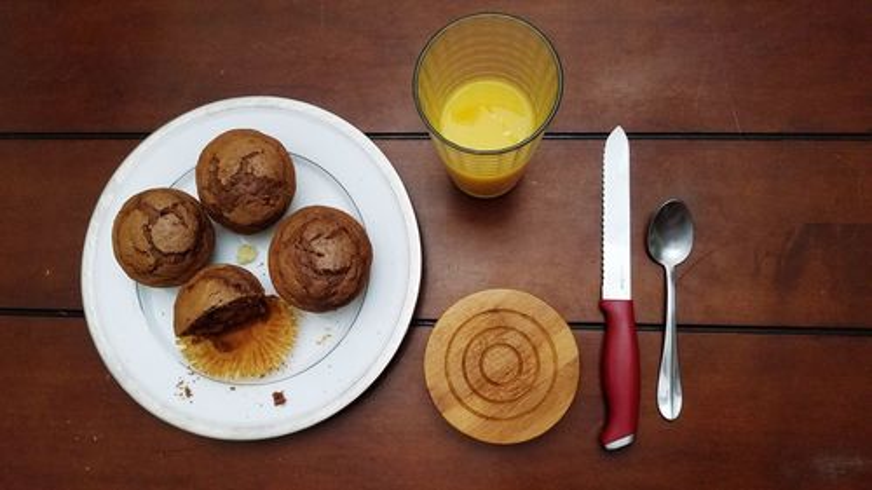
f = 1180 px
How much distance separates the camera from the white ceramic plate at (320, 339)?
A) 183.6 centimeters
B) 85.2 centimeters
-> B
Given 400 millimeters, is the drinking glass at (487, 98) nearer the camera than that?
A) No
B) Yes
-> A
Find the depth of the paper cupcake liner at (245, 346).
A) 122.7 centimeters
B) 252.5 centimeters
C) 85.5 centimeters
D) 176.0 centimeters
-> C
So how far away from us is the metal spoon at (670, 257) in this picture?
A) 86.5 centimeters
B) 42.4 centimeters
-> A
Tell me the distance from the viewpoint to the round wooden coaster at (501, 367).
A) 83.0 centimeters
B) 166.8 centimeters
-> A
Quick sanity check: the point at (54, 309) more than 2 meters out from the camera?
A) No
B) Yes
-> A
